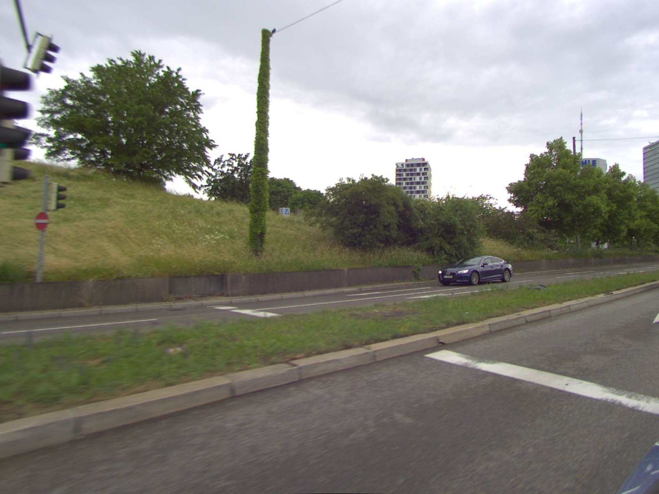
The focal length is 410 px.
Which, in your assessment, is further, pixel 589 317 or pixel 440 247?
pixel 440 247

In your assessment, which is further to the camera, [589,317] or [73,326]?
[73,326]

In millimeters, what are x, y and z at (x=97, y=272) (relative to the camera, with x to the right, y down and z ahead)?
(-7558, 791, 13542)

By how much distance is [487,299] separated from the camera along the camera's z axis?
10210 millimetres

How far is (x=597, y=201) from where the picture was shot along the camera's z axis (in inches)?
1295

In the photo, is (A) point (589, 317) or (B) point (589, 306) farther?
(B) point (589, 306)

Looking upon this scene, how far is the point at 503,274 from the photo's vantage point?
2025 cm

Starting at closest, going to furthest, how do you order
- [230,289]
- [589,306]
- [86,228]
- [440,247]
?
1. [589,306]
2. [230,289]
3. [86,228]
4. [440,247]

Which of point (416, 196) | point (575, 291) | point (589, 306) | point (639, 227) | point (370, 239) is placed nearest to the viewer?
point (589, 306)

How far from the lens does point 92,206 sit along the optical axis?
20.7m

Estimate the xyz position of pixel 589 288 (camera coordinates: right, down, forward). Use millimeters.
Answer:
(8085, 1235, 12506)

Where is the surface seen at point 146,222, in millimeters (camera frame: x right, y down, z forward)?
(-8732, -1160, 19805)

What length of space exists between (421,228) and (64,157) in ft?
94.1

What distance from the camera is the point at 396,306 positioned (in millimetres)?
9130

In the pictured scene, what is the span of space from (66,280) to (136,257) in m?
2.50

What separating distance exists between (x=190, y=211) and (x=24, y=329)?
14.8 metres

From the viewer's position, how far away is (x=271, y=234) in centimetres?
2214

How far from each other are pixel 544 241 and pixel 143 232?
102 feet

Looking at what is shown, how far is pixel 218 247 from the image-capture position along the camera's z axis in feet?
58.9

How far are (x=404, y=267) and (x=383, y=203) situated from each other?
3.37 metres

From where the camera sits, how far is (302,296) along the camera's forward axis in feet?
53.5

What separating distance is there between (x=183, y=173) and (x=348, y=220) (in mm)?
14733

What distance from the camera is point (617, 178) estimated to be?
140 ft
